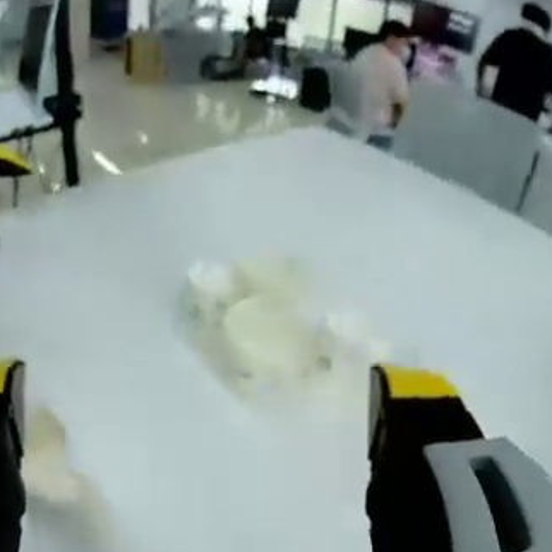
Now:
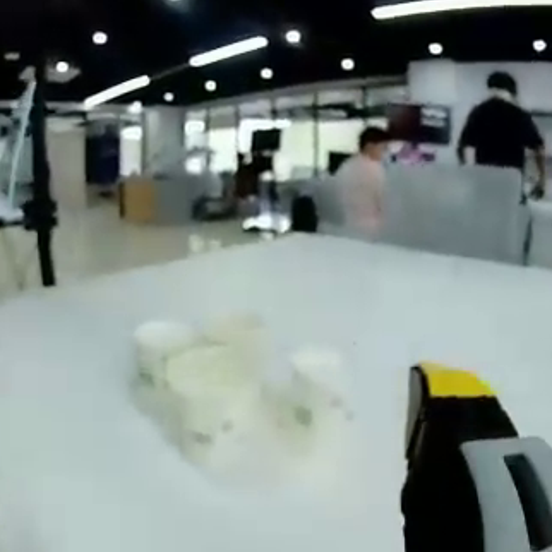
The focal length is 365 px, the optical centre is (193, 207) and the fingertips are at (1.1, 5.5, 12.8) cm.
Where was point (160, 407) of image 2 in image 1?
[207, 342]
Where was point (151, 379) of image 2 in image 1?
[200, 315]
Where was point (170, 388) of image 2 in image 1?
[225, 332]
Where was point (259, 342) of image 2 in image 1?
[296, 287]
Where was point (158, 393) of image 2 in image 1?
[207, 329]
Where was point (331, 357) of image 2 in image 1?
[356, 315]
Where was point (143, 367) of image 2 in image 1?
[195, 307]
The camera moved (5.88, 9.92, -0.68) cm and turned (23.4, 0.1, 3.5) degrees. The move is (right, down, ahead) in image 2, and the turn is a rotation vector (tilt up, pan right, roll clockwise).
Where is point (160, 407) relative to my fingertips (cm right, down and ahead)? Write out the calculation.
Same point in image 1: (207, 342)
Lens distortion: too large to triangulate
Depth by eye ≈ 32.2 cm
Right of the camera ≈ -3.3 cm
Down from the camera ≈ 19.8 cm
From the fingertips = (right, down, depth) − fingertips = (-3.3, 19.8, 32.2) − (1.1, 5.5, 12.8) = (-4.4, 14.3, 19.4) cm
Would the fingertips close on that exact spot? no
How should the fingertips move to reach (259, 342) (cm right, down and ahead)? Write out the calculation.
Same point in image 1: (296, 287)
Lens distortion: small
With the camera's turn undone = (296, 287) rotated by (-23.4, -0.1, -3.5) degrees = (327, 461)
Disparity in y = 461 − 342 = 119 px
Pixels from centre = 461 − 207 = 254 px
Depth = (focal length × move down − pixels from centre × move ahead) ÷ disparity = (365 × 9.92 − 254 × (-0.68)) ÷ 119 = (3620.8 − (-172.72)) ÷ 119 = 3793.52 ÷ 119 = 31.9 cm
Right of the camera ≈ 6.2 cm
Down from the camera ≈ 12.5 cm
From the fingertips = (right, down, depth) − fingertips = (6.2, 12.5, 31.9) − (1.1, 5.5, 12.8) = (5.1, 7.0, 19.1) cm
Would the fingertips close on that exact spot? no
